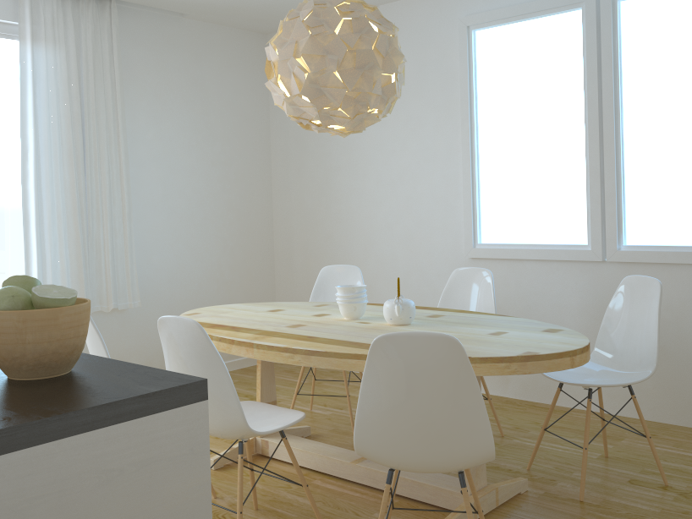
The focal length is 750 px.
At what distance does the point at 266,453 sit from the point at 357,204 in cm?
229

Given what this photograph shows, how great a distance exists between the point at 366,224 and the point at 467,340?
8.77ft

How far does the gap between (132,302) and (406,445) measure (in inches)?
130

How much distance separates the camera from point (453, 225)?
5.04 m

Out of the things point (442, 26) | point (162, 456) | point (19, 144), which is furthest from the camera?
point (442, 26)

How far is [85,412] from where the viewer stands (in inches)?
49.0

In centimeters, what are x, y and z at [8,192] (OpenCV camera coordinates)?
(-211, -42, 464)

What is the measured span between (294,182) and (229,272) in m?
0.89

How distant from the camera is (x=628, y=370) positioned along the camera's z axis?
11.3 feet

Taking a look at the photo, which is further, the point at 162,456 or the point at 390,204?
the point at 390,204

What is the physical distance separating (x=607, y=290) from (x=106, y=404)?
12.0 feet

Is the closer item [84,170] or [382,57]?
[382,57]

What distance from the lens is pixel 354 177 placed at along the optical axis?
220 inches

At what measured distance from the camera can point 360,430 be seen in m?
2.32

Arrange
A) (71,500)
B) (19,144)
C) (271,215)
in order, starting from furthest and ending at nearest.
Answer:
(271,215)
(19,144)
(71,500)

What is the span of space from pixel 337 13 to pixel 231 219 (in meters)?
3.01

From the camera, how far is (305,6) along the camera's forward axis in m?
3.19

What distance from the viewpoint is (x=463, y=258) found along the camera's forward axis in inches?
198

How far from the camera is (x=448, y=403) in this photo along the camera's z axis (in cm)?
221

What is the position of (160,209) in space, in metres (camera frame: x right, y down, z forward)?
(-1.34, -0.36, 5.38)

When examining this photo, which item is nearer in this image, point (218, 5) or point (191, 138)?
point (218, 5)

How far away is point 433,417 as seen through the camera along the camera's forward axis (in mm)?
2229

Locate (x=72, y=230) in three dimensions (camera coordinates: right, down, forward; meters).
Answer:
(-1.74, -0.19, 4.76)
